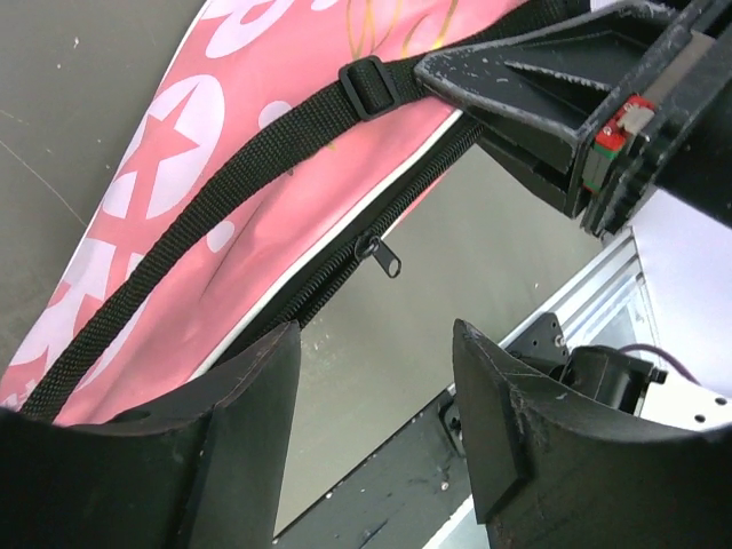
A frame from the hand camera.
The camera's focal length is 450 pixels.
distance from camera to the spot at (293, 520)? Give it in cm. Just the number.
36.0
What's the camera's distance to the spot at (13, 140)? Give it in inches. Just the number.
10.3
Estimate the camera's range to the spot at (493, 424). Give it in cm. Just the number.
9.6
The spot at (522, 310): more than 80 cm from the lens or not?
No.
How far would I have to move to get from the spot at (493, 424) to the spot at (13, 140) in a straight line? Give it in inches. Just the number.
12.2
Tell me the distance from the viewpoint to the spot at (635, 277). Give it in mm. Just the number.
642
